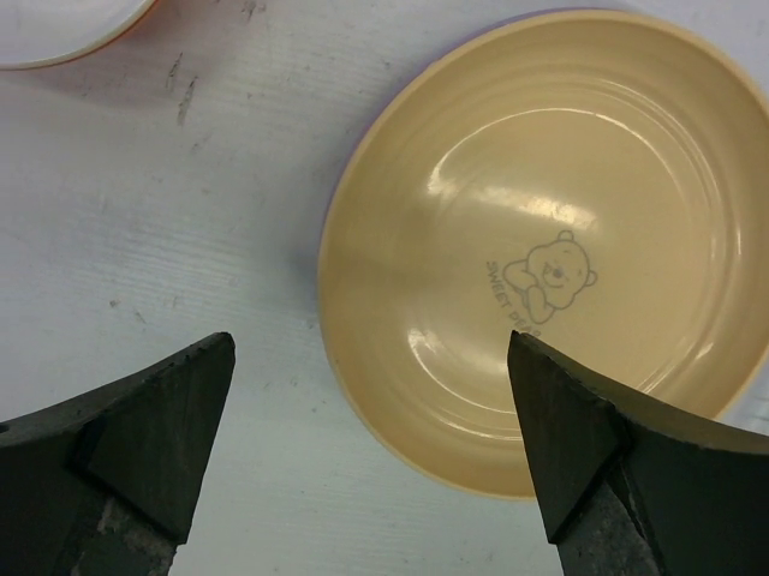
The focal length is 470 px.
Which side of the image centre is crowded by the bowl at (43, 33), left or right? left
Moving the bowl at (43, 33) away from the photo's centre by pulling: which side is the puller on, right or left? left
